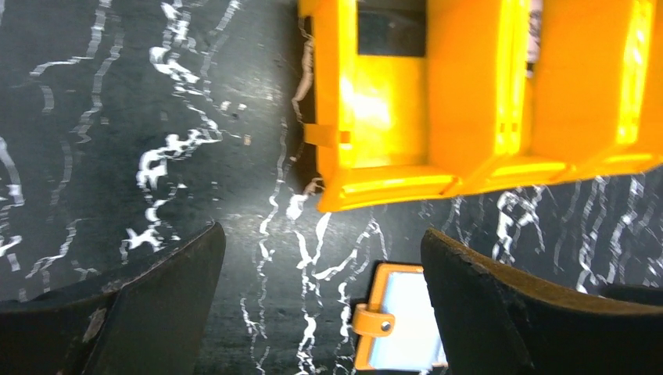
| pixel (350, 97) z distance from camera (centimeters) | 18.8 |
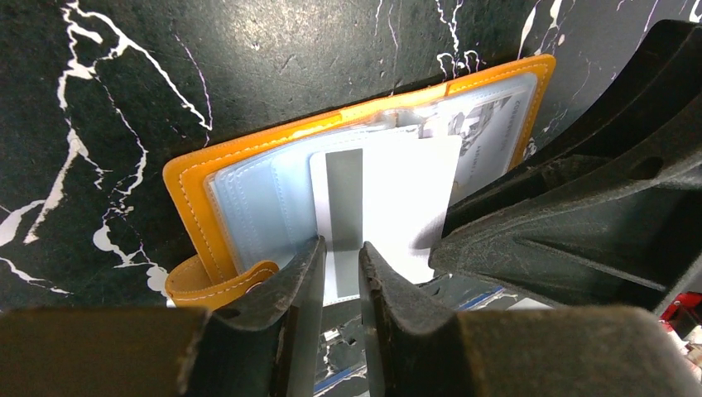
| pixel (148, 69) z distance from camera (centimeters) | 8.7 |
